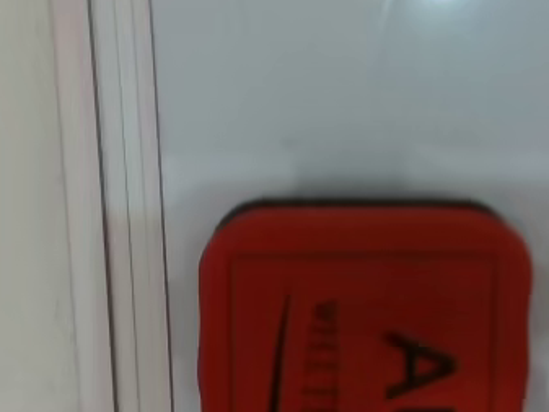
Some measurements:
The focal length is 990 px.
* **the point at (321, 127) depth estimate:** 6.8 inches
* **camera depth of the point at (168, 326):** 7.0 inches
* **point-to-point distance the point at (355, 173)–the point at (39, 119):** 2.2 inches
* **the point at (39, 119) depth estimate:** 6.8 inches
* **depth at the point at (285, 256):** 6.6 inches
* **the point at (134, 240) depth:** 6.9 inches
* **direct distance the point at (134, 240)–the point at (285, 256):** 1.1 inches
